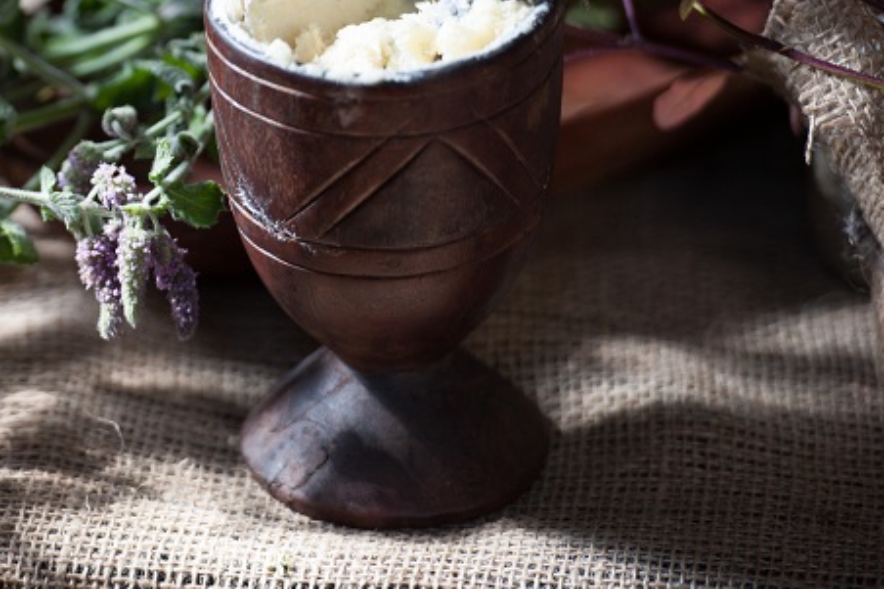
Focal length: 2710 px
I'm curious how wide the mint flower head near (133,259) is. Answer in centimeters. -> 2.7 centimeters
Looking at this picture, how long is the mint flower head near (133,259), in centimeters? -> 4.9 centimeters
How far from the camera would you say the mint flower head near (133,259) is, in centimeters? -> 70.1 centimeters
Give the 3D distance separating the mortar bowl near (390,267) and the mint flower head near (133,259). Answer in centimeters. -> 6.6 centimeters
